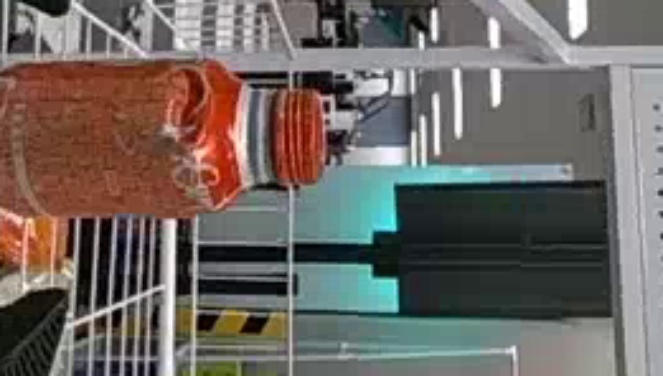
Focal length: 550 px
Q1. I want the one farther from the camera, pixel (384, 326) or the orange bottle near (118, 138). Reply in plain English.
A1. For pixel (384, 326) versus the orange bottle near (118, 138), the deeper object is pixel (384, 326).

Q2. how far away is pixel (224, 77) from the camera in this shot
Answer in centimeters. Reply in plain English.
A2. From where the picture was taken, pixel (224, 77) is about 20.8 centimeters away.

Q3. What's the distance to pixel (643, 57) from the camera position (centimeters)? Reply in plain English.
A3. The distance from the camera to pixel (643, 57) is 42.5 centimeters.

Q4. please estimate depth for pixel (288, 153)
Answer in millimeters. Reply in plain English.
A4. Looking through the camera, pixel (288, 153) is about 206 millimeters away.

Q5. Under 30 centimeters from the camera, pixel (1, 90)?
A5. Yes

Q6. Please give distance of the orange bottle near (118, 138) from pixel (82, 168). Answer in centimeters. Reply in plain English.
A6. From the orange bottle near (118, 138) to pixel (82, 168) it is 1.8 centimeters.

